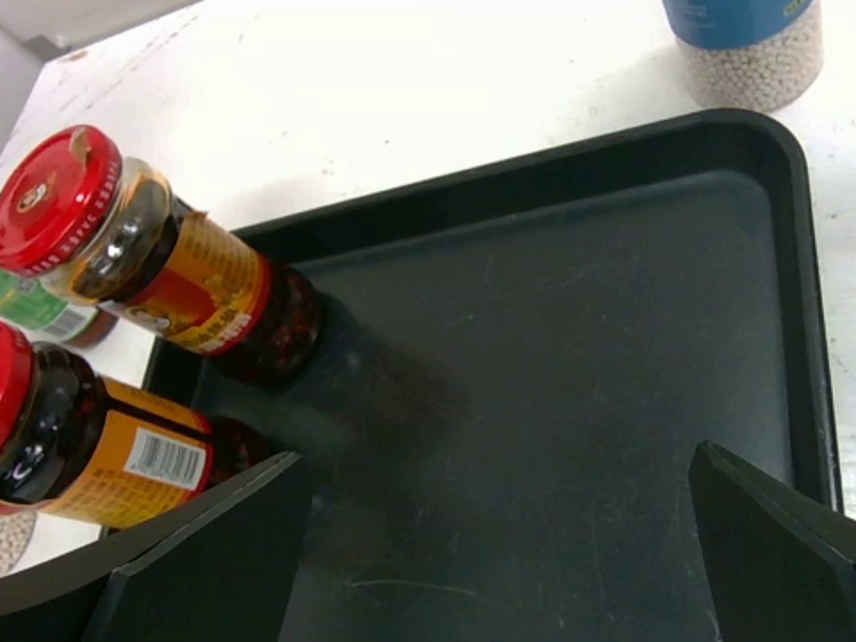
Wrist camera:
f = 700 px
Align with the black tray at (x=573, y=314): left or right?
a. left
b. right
b.
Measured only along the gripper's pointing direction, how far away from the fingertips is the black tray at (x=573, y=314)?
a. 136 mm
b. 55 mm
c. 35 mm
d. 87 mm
a.
